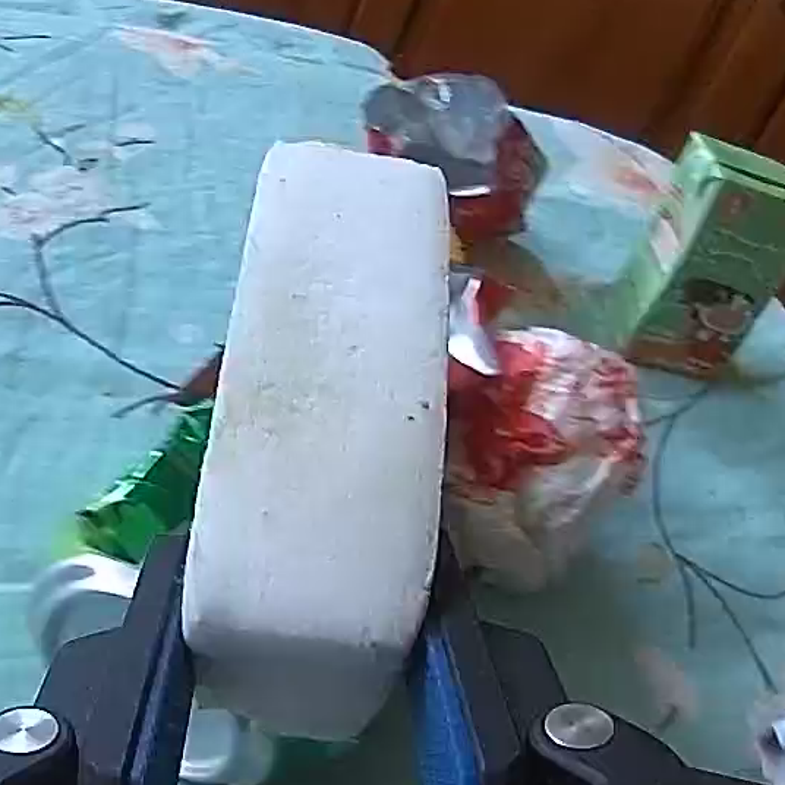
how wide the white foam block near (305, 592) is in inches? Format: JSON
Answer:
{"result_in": 1.1}
